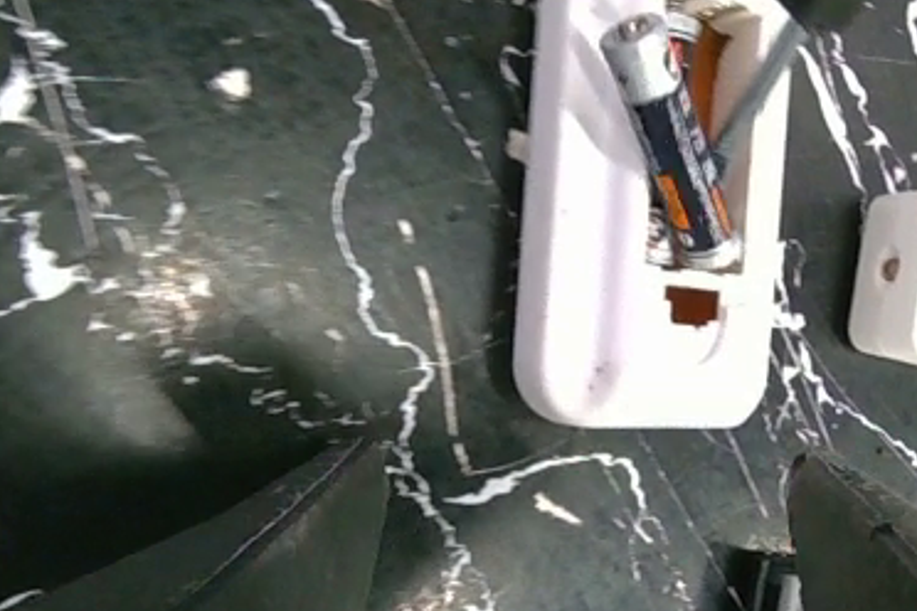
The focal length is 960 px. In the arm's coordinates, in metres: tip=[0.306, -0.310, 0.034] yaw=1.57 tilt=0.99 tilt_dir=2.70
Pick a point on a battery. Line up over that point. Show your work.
Battery: at (634, 48)
Spot straight below the gripper: (510, 455)
Offset right in the image ≈ 0.000 m
Offset up in the image ≈ 0.063 m
Image right, in the arm's axes = (cos(yaw), sin(yaw)) = (cos(1.57), sin(1.57)) = (0.001, 1.000)
Image up, in the arm's axes = (-sin(yaw), cos(yaw)) = (-1.000, 0.001)
Move = offset right × image right + offset up × image up = 0.000 × (0.001, 1.000) + 0.063 × (-1.000, 0.001) = (-0.063, 0.000) m
New position = tip + move = (0.306, -0.310) + (-0.063, 0.000) = (0.243, -0.310) m
Length of the move = √((-0.063)² + 0.000²) = 0.063 m
Lined up before the move (within 0.02 m)? 0.063 ≥ 0.02, so no
